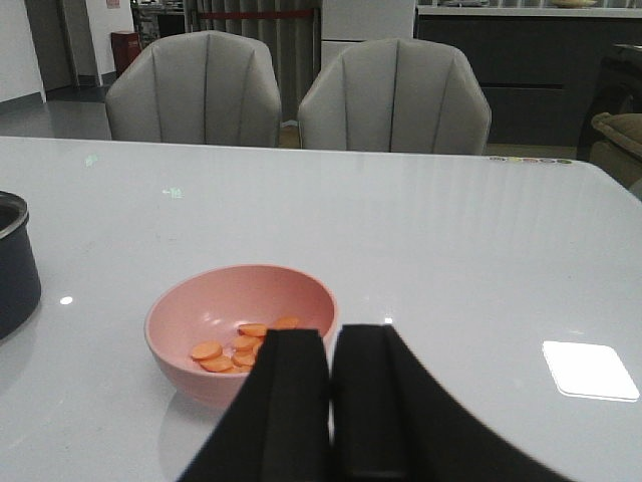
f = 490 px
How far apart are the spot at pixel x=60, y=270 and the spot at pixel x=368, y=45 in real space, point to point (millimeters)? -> approx 945 millimeters
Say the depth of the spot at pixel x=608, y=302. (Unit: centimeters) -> 46.7 centimeters, roughly.
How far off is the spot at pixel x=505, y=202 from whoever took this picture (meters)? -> I'd say 0.688 meters.
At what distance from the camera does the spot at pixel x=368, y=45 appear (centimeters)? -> About 122.4 centimeters from the camera.
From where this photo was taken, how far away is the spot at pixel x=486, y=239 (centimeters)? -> It's 58.7 centimeters away.
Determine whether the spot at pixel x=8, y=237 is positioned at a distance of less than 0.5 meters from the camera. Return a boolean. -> True
